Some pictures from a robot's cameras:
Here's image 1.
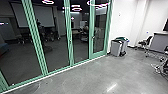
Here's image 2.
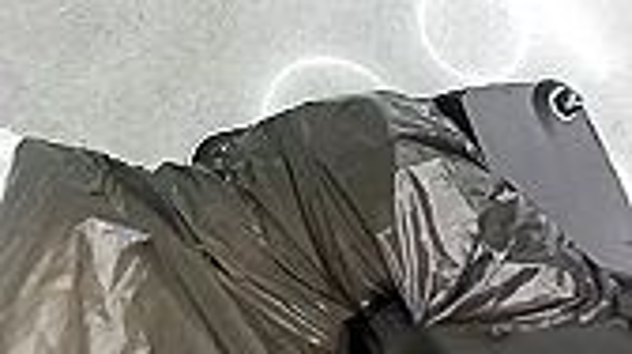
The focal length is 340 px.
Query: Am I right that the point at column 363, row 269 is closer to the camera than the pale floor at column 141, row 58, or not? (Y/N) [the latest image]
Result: Y
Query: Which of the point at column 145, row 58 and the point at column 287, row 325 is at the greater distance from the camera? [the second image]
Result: the point at column 145, row 58
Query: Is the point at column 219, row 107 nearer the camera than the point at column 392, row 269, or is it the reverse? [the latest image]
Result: the point at column 392, row 269
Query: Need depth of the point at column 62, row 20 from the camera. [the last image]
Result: 28.1 inches
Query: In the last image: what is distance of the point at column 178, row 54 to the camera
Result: 29.8 inches
